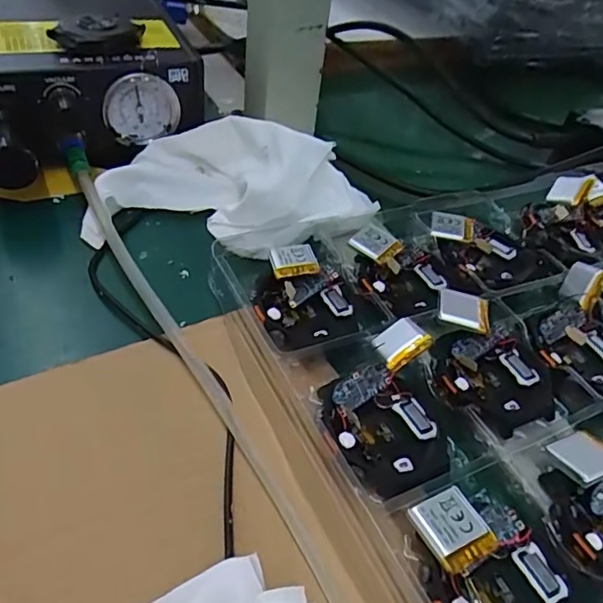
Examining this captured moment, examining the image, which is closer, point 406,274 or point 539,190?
point 406,274

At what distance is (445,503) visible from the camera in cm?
18.6

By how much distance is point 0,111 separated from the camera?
0.291 meters

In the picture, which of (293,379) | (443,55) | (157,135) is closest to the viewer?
(293,379)

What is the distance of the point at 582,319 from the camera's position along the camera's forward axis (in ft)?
0.911

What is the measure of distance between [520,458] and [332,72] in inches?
15.53

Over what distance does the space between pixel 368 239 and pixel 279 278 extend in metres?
0.058

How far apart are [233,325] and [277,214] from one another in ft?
0.260

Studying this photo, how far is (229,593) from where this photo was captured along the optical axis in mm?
171

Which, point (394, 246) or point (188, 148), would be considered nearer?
point (394, 246)

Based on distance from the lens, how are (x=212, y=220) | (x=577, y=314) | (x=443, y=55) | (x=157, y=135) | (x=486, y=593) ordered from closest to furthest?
(x=486, y=593) < (x=577, y=314) < (x=212, y=220) < (x=157, y=135) < (x=443, y=55)

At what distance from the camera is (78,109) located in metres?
0.312

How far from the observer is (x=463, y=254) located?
1.022 ft

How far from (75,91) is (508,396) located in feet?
0.901

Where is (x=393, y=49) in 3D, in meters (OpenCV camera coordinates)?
(0.090, -0.247, 0.542)

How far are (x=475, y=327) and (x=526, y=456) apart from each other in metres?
0.058

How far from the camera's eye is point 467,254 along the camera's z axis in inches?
12.31

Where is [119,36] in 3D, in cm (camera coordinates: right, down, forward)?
(-10.8, -15.8, 32.9)

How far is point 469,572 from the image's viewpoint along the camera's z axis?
0.179 meters

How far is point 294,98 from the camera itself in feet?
1.216

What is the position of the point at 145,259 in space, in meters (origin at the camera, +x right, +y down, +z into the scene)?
(-0.082, -0.022, 0.290)

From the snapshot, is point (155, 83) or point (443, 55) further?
point (443, 55)

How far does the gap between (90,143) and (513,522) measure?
295 millimetres
